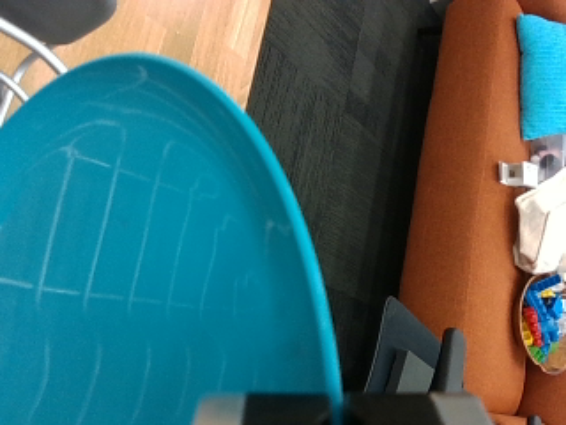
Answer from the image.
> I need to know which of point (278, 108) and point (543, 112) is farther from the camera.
Looking at point (278, 108) and point (543, 112), the one further back is point (543, 112).
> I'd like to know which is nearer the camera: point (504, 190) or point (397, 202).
Point (504, 190) and point (397, 202) differ in depth, and the closer of them is point (504, 190).
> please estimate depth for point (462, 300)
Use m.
From the lens, point (462, 300) is about 1.62 metres away.
